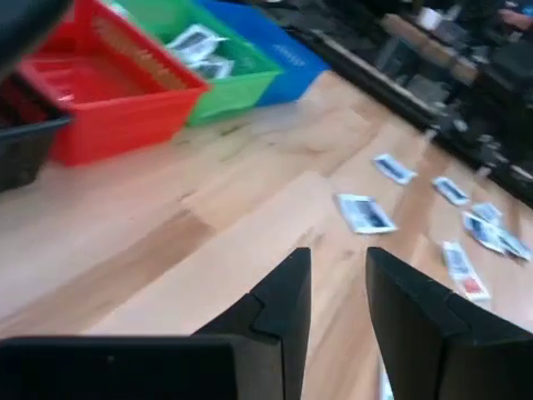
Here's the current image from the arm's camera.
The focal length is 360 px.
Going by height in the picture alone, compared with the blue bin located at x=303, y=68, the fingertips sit lower.
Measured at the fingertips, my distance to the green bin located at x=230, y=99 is 26 cm.
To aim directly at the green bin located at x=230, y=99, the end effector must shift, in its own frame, up.
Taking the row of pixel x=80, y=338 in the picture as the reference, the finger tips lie above it.
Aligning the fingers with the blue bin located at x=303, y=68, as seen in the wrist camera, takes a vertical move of 6 cm up.
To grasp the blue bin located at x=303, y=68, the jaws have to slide left.
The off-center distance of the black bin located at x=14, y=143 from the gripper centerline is 15 cm left.
